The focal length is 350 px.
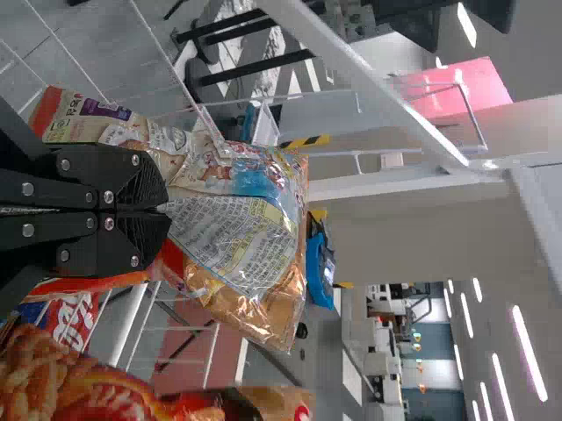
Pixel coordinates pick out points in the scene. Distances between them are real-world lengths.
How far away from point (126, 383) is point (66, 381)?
0.03 m

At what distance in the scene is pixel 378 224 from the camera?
1.82 m

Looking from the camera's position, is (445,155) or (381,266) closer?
(445,155)

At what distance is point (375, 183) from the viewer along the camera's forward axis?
32.2 centimetres

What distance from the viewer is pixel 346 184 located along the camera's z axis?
0.33m

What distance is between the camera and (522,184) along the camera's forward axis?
273 mm

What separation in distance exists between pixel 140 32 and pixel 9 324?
80.44 inches

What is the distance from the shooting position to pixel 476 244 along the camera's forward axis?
1822 millimetres

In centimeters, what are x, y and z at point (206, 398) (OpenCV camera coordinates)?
(-4.6, 11.2, 20.2)

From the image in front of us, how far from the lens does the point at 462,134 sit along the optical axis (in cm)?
178.8

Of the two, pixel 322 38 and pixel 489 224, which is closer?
pixel 322 38

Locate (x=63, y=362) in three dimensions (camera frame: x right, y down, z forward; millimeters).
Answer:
(-130, 91, 202)

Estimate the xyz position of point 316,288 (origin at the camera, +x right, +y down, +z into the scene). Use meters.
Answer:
(0.140, 0.354, 1.532)

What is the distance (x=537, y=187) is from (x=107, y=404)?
1.074 feet

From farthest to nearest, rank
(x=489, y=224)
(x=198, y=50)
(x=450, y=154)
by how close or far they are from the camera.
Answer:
(x=198, y=50)
(x=489, y=224)
(x=450, y=154)

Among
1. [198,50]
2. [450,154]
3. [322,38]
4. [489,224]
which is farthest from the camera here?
[198,50]

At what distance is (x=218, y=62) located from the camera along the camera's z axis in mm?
2733

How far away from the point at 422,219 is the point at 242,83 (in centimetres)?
219.9

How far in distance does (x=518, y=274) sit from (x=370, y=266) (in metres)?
0.85

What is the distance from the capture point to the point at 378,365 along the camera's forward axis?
5774 mm

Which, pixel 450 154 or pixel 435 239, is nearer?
pixel 450 154

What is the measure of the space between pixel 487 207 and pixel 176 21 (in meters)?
2.17

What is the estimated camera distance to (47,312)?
0.877 feet
